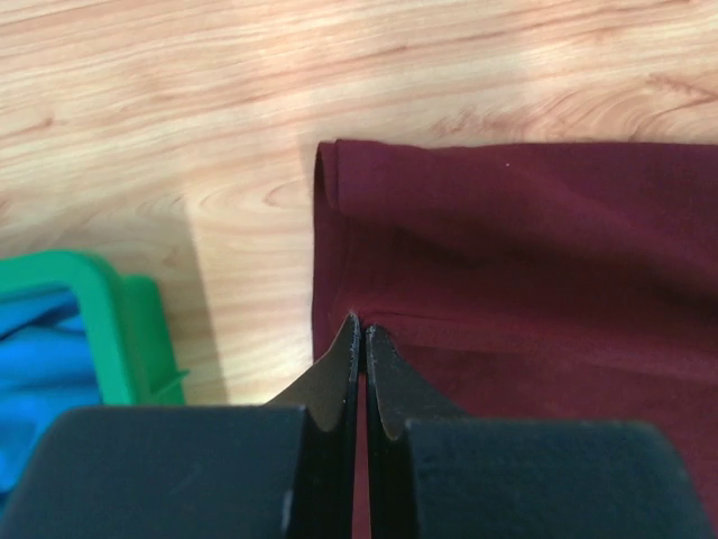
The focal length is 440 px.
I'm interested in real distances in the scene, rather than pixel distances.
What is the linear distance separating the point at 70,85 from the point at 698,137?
29.1cm

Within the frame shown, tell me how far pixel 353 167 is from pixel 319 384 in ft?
0.415

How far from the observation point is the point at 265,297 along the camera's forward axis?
0.211 m

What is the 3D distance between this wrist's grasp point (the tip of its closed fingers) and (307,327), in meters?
0.069

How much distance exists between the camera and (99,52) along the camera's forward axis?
0.203m

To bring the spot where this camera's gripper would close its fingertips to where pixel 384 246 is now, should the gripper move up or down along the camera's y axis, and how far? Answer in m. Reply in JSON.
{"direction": "up", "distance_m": 0.033}

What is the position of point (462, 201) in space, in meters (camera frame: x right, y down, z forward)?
(0.043, -0.031, 0.194)

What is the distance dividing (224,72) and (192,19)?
28 millimetres

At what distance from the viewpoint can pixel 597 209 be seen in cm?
19.4

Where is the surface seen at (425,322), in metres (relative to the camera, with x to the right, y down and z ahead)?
(0.027, 0.023, 0.204)

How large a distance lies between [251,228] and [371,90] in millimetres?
85

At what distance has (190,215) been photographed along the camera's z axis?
0.209 m

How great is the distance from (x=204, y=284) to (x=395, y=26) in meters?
0.149

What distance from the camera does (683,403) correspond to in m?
0.206

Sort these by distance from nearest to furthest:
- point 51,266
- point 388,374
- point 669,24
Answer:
point 388,374 → point 51,266 → point 669,24

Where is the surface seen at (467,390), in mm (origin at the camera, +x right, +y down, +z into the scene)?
(48, 56, 210)

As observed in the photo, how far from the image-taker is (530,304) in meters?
0.206

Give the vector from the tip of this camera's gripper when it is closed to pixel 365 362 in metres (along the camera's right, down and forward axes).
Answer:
(0.001, 0.002, -0.040)

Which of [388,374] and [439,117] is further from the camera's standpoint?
[439,117]

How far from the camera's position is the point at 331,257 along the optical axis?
20.6 cm

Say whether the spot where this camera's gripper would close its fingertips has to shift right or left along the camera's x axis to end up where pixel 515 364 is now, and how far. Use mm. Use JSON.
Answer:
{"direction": "right", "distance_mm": 72}

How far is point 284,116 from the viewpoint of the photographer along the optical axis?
0.202m

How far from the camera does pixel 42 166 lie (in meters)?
0.210

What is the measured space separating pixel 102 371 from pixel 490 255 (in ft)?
0.541

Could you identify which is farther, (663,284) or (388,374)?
(663,284)

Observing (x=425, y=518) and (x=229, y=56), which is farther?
(x=229, y=56)

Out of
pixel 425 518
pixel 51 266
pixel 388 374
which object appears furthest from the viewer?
pixel 51 266
